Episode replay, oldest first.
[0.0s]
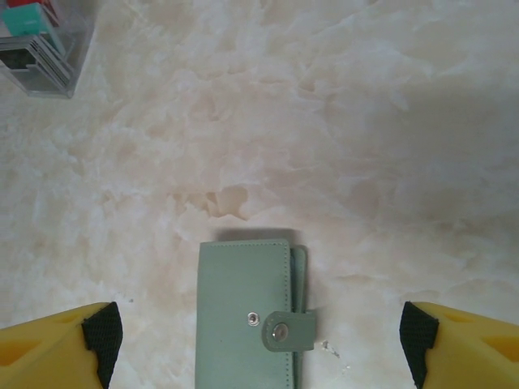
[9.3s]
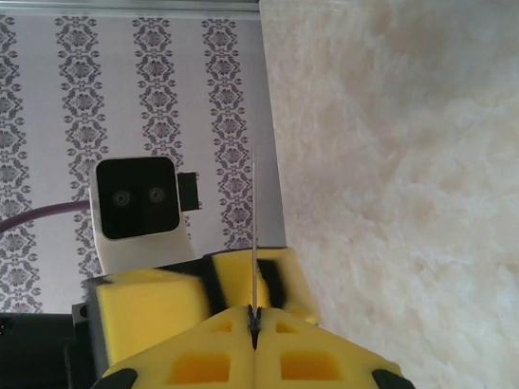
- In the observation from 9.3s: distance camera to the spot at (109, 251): 7.4 inches
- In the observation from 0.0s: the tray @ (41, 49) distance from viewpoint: 14.1 inches
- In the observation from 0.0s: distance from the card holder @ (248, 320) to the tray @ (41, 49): 14.9 inches
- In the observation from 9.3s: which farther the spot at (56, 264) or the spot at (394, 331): the spot at (56, 264)
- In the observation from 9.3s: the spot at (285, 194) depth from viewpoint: 26.7 inches
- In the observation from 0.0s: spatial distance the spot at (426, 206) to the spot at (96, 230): 11.7 inches
